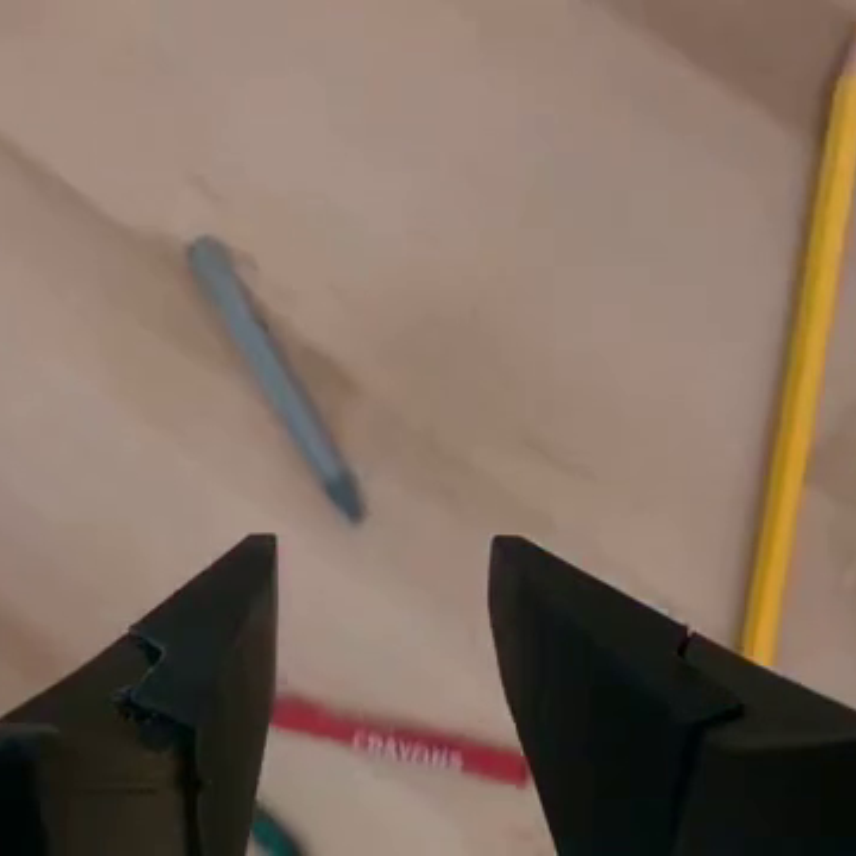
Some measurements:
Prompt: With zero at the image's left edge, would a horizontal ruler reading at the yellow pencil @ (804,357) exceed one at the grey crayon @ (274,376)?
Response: yes

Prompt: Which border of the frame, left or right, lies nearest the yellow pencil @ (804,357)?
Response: right

